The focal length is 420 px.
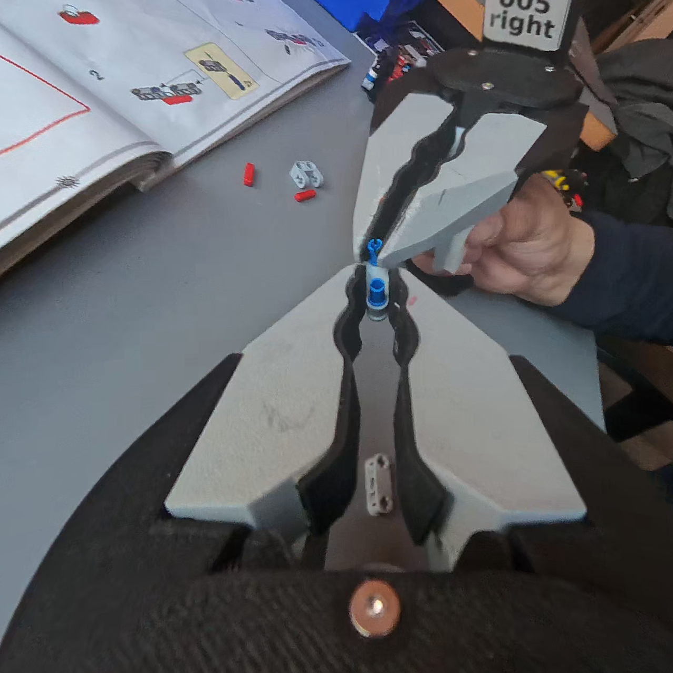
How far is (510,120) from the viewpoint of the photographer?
16.8 centimetres

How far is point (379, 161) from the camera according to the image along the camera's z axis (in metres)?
0.154

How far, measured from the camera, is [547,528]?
61 mm

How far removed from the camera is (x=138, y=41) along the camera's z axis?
234 mm

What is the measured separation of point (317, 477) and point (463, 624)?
1.16 inches

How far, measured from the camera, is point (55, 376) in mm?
148

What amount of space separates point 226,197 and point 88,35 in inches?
4.13

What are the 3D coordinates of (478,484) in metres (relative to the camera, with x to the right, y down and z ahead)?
(0.023, 0.023, 0.067)

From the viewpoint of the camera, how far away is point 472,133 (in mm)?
162

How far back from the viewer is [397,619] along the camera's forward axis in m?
0.051

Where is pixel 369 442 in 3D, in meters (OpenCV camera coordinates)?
(0.017, 0.046, 0.192)

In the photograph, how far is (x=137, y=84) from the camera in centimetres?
22.2

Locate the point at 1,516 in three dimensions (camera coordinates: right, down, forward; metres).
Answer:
(-0.087, 0.047, 0.127)

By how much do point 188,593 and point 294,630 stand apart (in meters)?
0.014

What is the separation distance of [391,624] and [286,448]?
1.26 inches

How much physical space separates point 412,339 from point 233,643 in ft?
0.216

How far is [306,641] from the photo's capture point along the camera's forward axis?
5.0 centimetres
